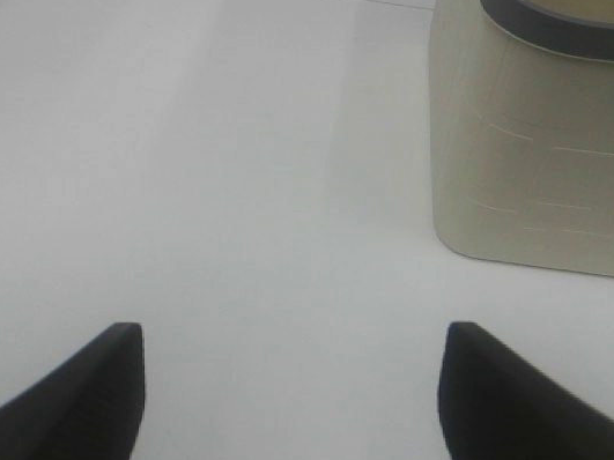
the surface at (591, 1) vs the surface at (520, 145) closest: surface at (520, 145)
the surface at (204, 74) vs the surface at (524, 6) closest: surface at (524, 6)
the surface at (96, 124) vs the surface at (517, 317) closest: surface at (517, 317)
